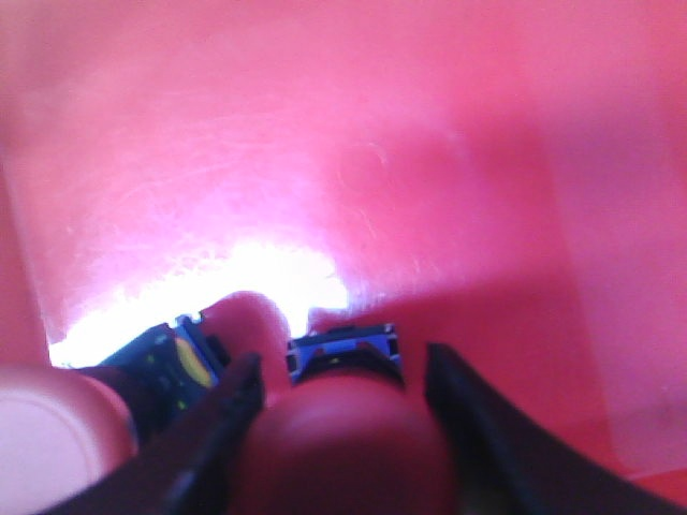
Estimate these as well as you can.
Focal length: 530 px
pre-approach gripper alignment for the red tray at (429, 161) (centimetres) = 2.4 to the right, 3.8 up
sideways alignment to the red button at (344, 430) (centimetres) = 0.2 to the left
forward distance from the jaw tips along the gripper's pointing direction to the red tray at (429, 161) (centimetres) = 6.1
